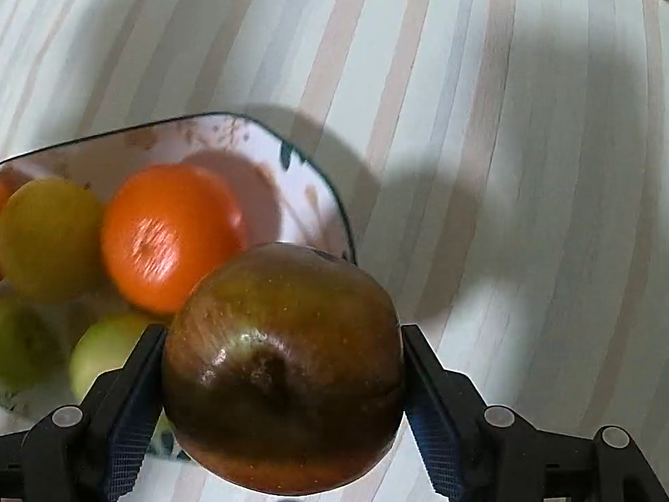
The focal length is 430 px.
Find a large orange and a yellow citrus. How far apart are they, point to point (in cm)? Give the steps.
Large orange: pixel (171, 237), depth: about 15.3 cm
Yellow citrus: pixel (49, 237), depth: about 17.1 cm
Offset in the image plane: about 6.3 cm
Depth offset = 17.1 - 15.3 = 1.8 cm
Distance = sqrt(offset in the image plane^2 + depth offset^2) = sqrt(6.3^2 + 1.8^2) = 6.6 cm
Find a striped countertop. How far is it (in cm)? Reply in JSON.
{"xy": [524, 100], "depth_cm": 17.3}
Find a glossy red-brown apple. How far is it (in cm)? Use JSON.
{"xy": [285, 371], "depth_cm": 8.0}
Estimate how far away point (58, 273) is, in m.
0.174
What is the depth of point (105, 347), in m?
0.145
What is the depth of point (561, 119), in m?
0.167
